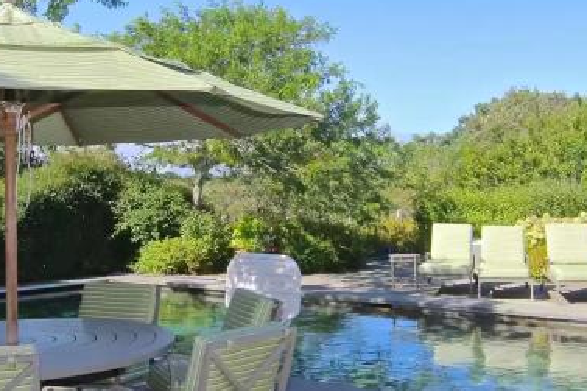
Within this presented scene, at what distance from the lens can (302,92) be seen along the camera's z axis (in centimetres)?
1464

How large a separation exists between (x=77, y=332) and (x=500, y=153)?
23225 millimetres

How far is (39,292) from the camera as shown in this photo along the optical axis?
1321 cm

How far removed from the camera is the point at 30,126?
16.0ft

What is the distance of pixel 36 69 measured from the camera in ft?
11.1

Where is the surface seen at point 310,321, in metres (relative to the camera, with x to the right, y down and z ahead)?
(0.22, 1.63, 10.64)

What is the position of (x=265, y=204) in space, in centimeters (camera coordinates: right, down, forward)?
(-54, 17, 1549)

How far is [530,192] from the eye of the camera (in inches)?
729

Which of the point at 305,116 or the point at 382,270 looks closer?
the point at 305,116

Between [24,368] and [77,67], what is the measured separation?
127cm

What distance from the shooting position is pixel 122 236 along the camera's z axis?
15815 mm

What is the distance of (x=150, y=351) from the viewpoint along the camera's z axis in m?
4.09

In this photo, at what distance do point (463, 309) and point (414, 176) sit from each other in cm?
997

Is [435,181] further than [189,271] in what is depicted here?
Yes

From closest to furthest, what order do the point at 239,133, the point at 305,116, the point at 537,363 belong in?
the point at 305,116, the point at 239,133, the point at 537,363

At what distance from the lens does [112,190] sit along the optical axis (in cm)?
1569

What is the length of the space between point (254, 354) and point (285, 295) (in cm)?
461

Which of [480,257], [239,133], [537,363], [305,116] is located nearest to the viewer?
[305,116]

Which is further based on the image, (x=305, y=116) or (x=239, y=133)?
(x=239, y=133)

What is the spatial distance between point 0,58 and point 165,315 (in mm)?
7866

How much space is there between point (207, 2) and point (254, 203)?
4.09m

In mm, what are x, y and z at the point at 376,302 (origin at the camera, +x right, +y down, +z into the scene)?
(1136, 1474, 11325)

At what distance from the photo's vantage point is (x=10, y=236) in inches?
167
